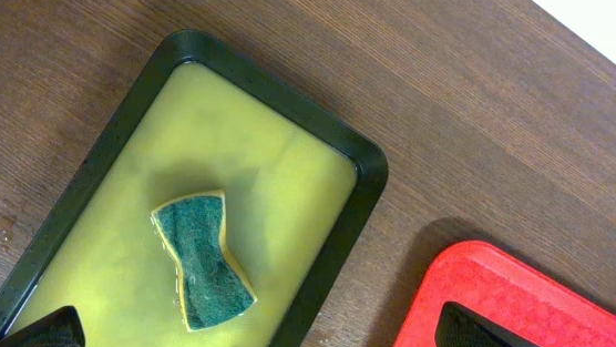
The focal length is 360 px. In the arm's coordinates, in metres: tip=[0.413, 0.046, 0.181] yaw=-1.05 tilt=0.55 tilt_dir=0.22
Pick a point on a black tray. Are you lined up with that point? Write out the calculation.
Black tray: pixel (188, 46)
Where the gripper would land: (219, 261)
Error right in the picture ≈ -0.024 m
Error up in the picture ≈ 0.155 m
Picture right, in the arm's axes = (cos(yaw), sin(yaw)) = (cos(-1.05), sin(-1.05)) = (0.498, -0.867)
Picture up, in the arm's axes = (-sin(yaw), cos(yaw)) = (0.867, 0.498)
Move = error right × picture right + error up × picture up = -0.024 × (0.498, -0.867) + 0.155 × (0.867, 0.498) = (0.122, 0.098) m
Goal = tip + move = (0.413, 0.046) + (0.122, 0.098) = (0.535, 0.144) m
Length of the move = √(0.122² + 0.098²) = 0.156 m
Lined up (within 0.02 m)? 0.156 ≥ 0.02, so no
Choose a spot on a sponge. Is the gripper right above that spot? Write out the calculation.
Sponge: pixel (215, 292)
Where the gripper would land: (219, 261)
Error right in the picture ≈ -0.002 m
Error up in the picture ≈ -0.022 m
Picture right, in the arm's axes = (cos(yaw), sin(yaw)) = (cos(-1.05), sin(-1.05)) = (0.498, -0.867)
Picture up, in the arm's axes = (-sin(yaw), cos(yaw)) = (0.867, 0.498)
Move = error right × picture right + error up × picture up = -0.002 × (0.498, -0.867) + (-0.022) × (0.867, 0.498) = (-0.020, -0.009) m
Goal = tip + move = (0.413, 0.046) + (-0.020, -0.009) = (0.393, 0.037) m
Length of the move = √((-0.020)² + (-0.009)²) = 0.022 m
Lined up (within 0.02 m)? 0.022 ≥ 0.02, so no
